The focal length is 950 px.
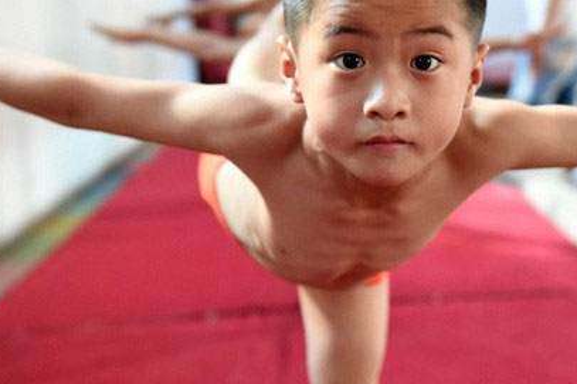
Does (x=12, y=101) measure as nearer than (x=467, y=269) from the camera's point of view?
Yes

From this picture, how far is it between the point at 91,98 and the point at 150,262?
89.0 inches

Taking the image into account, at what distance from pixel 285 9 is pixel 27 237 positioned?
342cm

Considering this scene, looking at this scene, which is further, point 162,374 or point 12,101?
point 162,374

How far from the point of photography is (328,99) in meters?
0.96

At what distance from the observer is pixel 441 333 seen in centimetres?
256

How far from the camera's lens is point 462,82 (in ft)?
3.27

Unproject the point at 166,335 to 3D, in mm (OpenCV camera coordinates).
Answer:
(-335, 396, 2660)

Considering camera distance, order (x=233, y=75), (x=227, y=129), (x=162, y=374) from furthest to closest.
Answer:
(x=162, y=374)
(x=233, y=75)
(x=227, y=129)

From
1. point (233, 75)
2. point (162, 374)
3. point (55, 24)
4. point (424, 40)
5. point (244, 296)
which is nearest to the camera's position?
point (424, 40)

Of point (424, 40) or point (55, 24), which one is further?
point (55, 24)

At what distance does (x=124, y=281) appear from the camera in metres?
3.21

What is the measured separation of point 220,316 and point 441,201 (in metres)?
1.60

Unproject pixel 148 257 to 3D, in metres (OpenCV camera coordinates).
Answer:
(-0.51, 0.24, 3.52)

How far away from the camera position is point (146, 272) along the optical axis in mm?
3310

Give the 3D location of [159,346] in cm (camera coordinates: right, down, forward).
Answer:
(-34, 41, 258)

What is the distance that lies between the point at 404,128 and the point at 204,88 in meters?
0.38

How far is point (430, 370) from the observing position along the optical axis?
2.31 meters

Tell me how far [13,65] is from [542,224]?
2912 millimetres

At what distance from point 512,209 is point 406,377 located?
2033mm

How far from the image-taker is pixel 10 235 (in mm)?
4133

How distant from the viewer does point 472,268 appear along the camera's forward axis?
318 centimetres

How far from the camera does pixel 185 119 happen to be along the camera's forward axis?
1.22 metres
